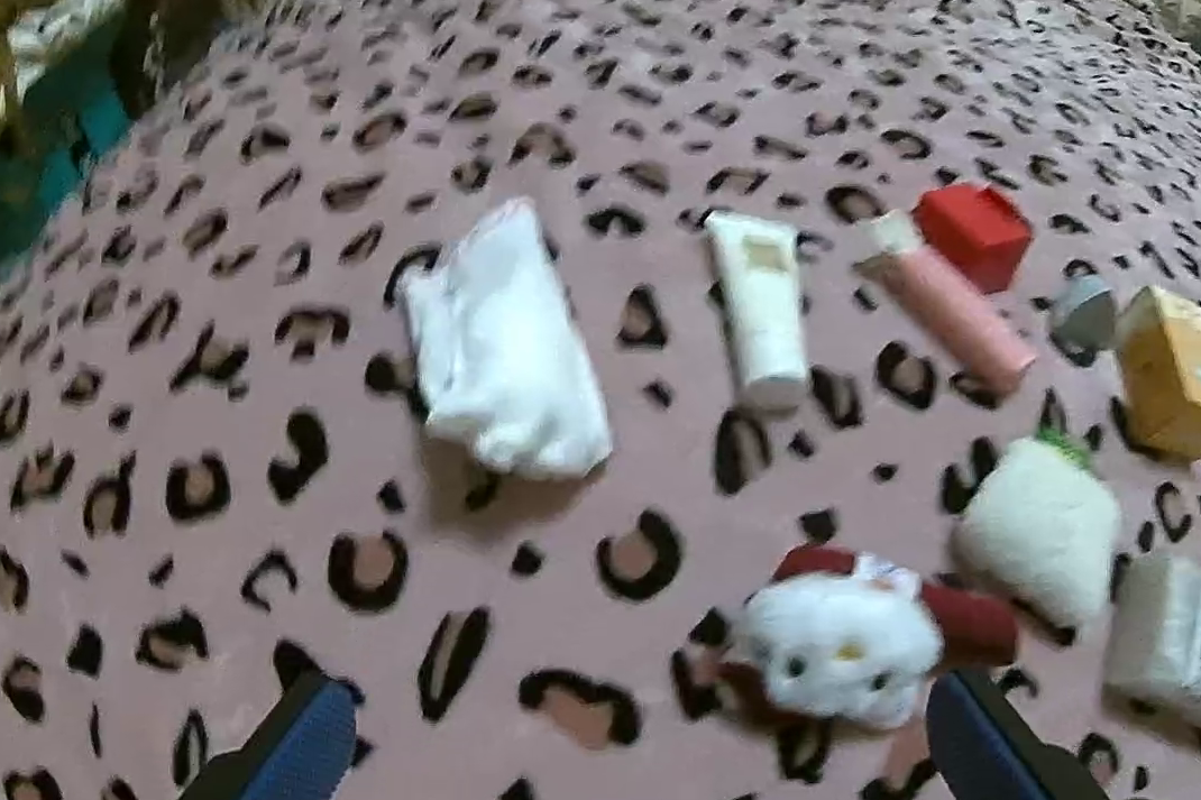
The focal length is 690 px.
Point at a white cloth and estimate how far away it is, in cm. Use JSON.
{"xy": [507, 385], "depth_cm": 22.3}
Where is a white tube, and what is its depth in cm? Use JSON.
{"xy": [758, 253], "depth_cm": 30.6}
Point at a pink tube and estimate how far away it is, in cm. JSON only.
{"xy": [951, 309], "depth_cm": 29.5}
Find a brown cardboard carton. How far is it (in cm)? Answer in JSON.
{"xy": [1175, 375], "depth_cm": 26.0}
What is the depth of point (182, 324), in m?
0.29
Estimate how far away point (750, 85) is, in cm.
42.3
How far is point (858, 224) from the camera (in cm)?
34.9
